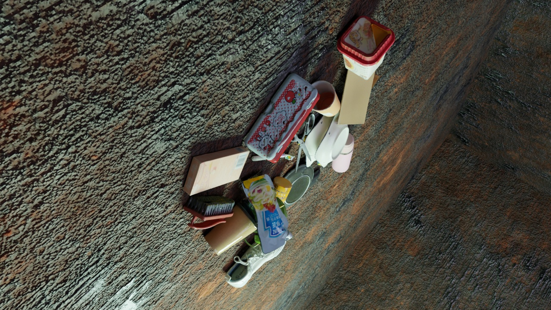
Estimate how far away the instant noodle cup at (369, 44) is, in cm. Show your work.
Edges: (377, 22), (348, 70)
Real size across the line of sight ≈ 14.3 cm
Size in the image = √((377 − 348)² + (70 − 22)²) = 56 px
Focal length ≈ 390 px
Distance from the camera = focal length × real size ÷ size in the image = 390 × 14.3 ÷ 56 = 99.6 cm
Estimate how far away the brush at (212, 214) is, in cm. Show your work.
Edges: (183, 207), (233, 207)
Real size across the line of sight ≈ 11.7 cm
Size in the image = 233 − 183 = 50 px
Distance from the camera = focal length × real size ÷ size in the image = 390 × 11.7 ÷ 50 = 91.3 cm
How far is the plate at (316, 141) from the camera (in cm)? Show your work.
Edges: (328, 116), (306, 166)
Real size across the line of sight ≈ 16.5 cm
Size in the image = √((328 − 306)² + (166 − 116)²) = 55 px
Distance from the camera = focal length × real size ÷ size in the image = 390 × 16.5 ÷ 55 = 117.0 cm
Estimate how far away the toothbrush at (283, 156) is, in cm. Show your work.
Edges: (251, 157), (294, 157)
Real size across the line of sight ≈ 11.5 cm
Size in the image = 294 − 251 = 43 px
Distance from the camera = focal length × real size ÷ size in the image = 390 × 11.5 ÷ 43 = 104.3 cm
